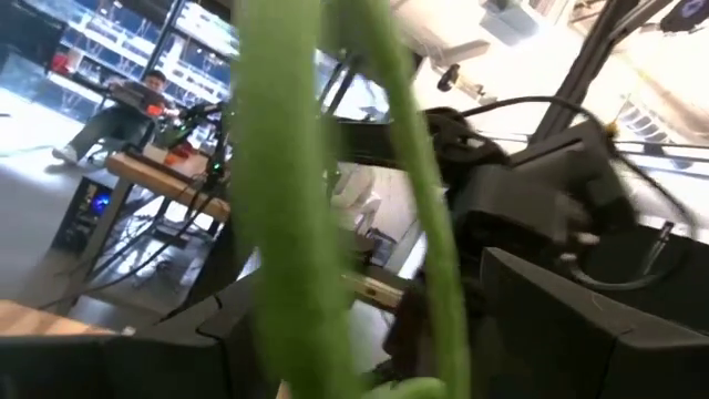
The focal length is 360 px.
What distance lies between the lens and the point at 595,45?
1.723ft

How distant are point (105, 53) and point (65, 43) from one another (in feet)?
1.075

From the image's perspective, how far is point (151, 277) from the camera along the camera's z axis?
2.187 metres

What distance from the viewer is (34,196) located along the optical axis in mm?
2521

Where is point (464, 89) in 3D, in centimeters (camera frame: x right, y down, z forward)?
(135.7, -145.1, 456.0)

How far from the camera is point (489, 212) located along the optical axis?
16.9cm

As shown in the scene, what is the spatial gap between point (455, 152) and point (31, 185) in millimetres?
3422

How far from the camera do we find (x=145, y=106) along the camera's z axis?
135.52 inches

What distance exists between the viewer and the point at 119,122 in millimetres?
3397

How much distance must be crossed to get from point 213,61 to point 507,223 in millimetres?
4374

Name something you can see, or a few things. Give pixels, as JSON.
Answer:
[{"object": "strands", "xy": [287, 200]}]

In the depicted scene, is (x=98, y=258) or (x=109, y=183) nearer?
(x=98, y=258)

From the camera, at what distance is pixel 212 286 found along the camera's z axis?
1.487 ft

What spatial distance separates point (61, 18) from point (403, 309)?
15.289ft

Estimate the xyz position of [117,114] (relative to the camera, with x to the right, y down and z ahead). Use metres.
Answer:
(-2.285, -0.841, 3.381)

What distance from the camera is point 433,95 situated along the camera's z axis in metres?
4.566

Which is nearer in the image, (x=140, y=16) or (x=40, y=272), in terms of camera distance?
(x=40, y=272)

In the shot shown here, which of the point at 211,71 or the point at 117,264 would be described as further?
the point at 211,71
